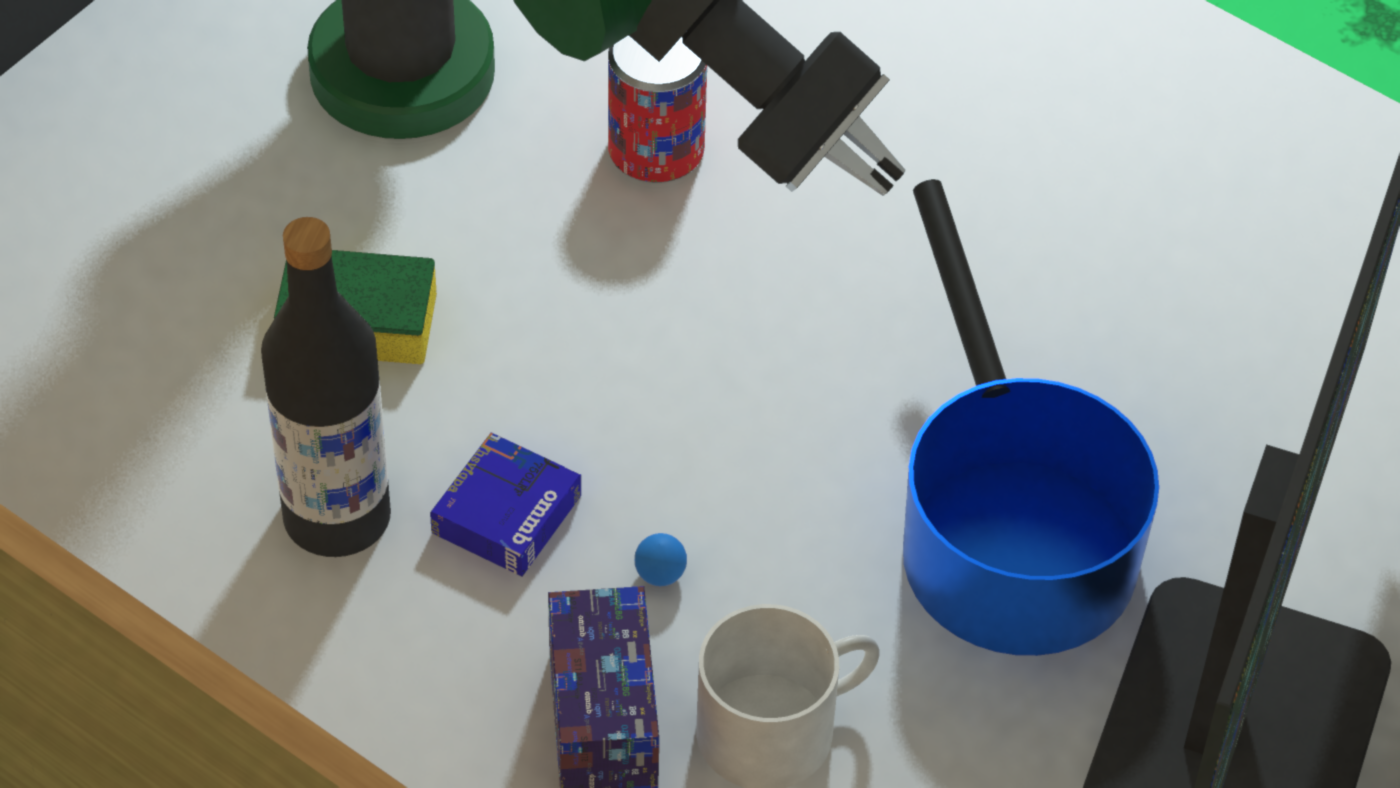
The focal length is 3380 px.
The range from the camera to point (939, 296) is 2.51 m.
Measured from the camera, point (1212, 679) is 2.19 m away.
The camera depth at the bottle near (325, 406) is 2.22 m.
Point (657, 298) has a depth from the camera of 2.50 m.
The camera sees the can near (655, 111) at a depth of 2.50 m.
The distance from the camera to the box near (603, 689) is 2.20 m.
The camera sees the pot near (1020, 492) at a depth of 2.40 m.
By my estimate, point (635, 86) is 2.49 m from the camera.
